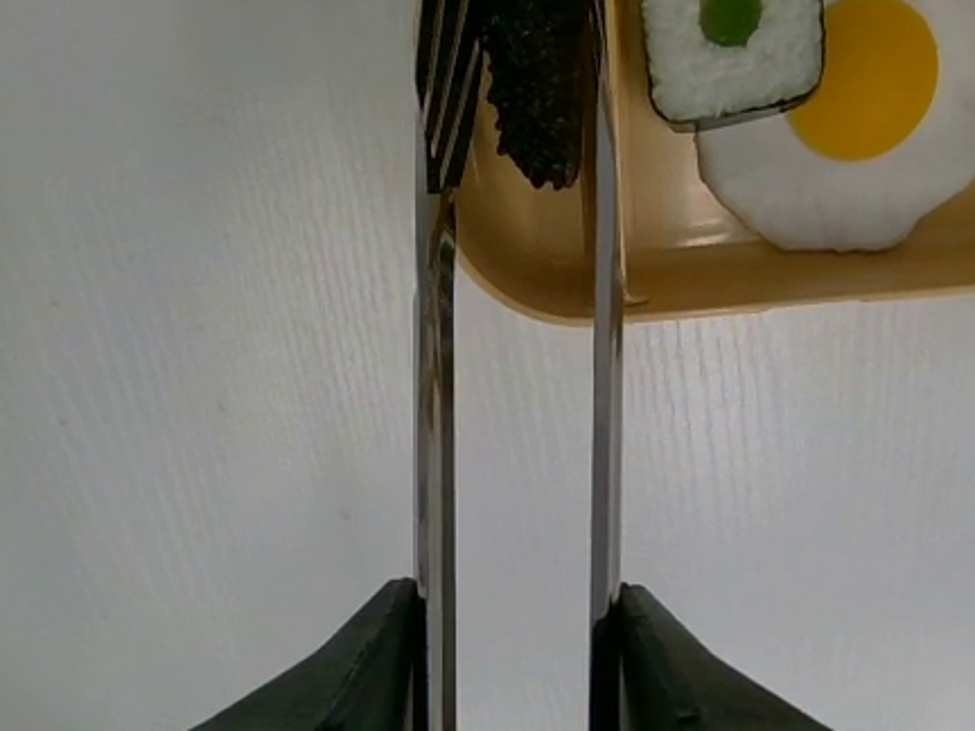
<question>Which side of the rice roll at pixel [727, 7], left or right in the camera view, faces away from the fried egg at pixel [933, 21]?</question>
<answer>left</answer>
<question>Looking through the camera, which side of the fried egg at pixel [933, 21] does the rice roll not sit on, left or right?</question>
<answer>right</answer>
